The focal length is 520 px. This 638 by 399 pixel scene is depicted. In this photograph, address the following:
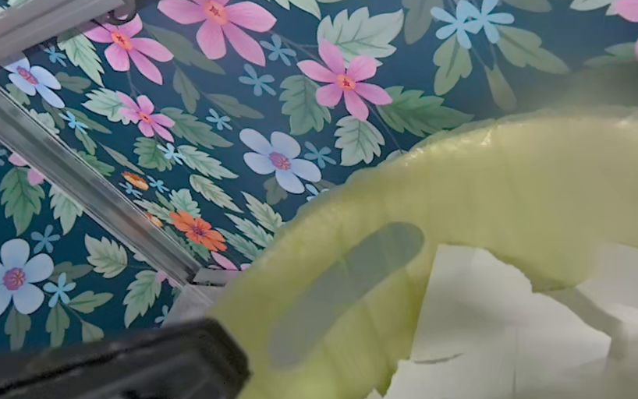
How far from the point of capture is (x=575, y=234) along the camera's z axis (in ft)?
0.701

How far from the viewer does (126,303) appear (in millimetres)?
837

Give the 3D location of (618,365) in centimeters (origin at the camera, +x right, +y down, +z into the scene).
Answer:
(13.3, 6.8, 22.6)

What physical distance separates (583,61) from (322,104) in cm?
21.6

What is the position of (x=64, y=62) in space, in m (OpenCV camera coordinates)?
(-0.258, -0.135, 0.560)

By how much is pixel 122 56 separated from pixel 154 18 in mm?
81

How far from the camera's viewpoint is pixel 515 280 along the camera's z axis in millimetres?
240

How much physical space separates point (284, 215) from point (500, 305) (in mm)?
408

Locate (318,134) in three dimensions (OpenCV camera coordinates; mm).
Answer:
(3, -58, 483)

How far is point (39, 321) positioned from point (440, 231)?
659 mm

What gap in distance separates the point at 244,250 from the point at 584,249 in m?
0.593

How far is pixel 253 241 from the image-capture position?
0.729m

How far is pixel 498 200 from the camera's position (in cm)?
22.5

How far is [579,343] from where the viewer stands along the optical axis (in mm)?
234

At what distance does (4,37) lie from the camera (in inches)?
19.73

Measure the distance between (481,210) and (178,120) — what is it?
403 mm

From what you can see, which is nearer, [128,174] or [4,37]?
[4,37]

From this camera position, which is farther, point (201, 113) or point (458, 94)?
point (201, 113)

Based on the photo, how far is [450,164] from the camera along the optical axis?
0.225 meters

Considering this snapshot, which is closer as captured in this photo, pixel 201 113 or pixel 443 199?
pixel 443 199

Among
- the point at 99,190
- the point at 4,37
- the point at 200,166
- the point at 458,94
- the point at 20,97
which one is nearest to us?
the point at 458,94

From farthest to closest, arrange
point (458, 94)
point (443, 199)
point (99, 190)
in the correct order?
1. point (99, 190)
2. point (458, 94)
3. point (443, 199)

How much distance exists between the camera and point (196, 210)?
2.387ft
